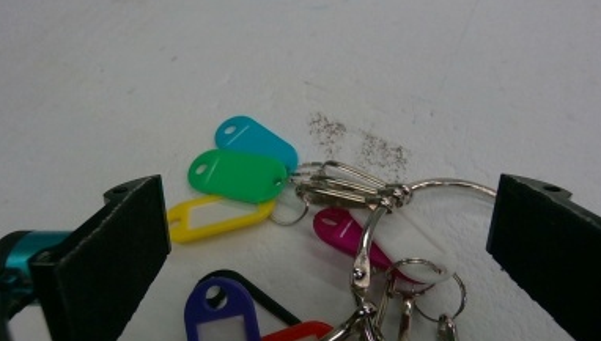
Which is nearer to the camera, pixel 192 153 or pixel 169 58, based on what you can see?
pixel 192 153

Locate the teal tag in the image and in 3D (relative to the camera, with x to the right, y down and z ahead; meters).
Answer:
(257, 140), at (-0.020, -0.014, 0.159)

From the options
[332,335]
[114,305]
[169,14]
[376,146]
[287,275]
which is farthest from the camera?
[169,14]

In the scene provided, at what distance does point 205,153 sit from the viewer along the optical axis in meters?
0.15

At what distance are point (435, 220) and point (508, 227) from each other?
0.05 m

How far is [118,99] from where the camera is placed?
18.8 cm

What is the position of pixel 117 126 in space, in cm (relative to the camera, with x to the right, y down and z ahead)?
(-9.6, -2.3, 17.6)

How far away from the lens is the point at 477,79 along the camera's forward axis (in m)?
0.18

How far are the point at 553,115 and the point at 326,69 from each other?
111mm

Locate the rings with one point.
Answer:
[367, 194]

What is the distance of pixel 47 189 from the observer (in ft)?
0.51

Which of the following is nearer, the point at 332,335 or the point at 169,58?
the point at 332,335

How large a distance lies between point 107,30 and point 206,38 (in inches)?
2.89

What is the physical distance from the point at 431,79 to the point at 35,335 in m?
0.21

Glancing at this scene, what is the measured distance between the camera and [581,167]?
145mm

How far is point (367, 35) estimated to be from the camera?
205mm

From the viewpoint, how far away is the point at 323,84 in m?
0.18

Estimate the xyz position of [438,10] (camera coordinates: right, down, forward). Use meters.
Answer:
(0.085, -0.100, 0.214)

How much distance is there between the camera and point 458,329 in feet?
0.37
